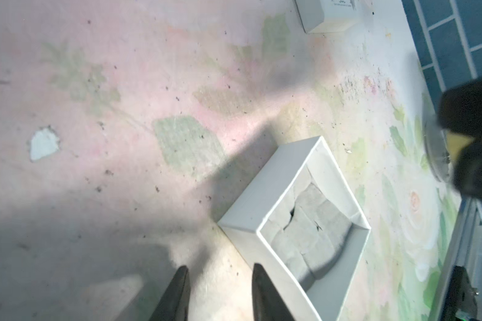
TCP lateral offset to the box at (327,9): right by 0.09 meters
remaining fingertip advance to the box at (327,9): 0.14 meters
